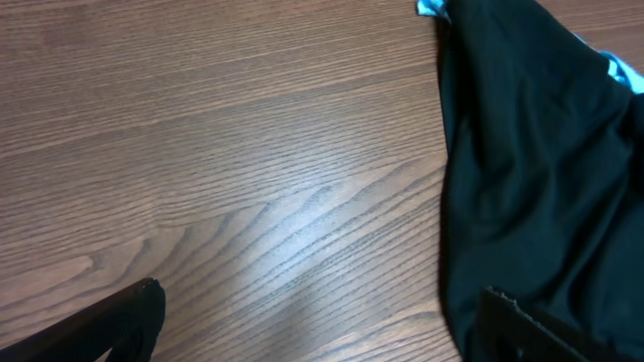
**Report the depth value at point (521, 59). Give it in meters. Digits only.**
0.360

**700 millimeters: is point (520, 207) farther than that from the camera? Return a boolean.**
False

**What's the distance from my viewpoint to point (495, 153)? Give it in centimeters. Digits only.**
31.7

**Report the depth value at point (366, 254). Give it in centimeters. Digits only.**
27.6

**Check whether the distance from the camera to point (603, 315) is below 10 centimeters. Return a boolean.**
False

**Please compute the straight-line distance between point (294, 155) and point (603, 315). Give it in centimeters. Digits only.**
32.5

